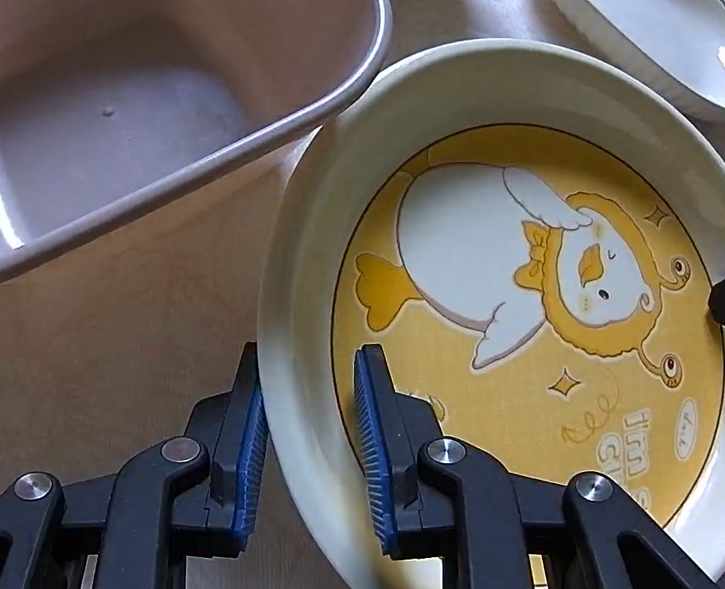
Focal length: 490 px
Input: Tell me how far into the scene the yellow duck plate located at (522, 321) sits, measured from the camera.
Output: About 14.5 cm
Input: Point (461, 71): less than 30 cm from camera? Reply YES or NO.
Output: YES
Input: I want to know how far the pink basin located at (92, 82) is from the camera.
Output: About 15.0 cm
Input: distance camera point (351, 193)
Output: About 13.5 cm
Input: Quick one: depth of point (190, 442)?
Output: About 8.1 cm
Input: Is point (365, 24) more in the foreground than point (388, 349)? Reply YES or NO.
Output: YES
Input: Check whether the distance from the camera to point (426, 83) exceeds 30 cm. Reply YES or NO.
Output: NO
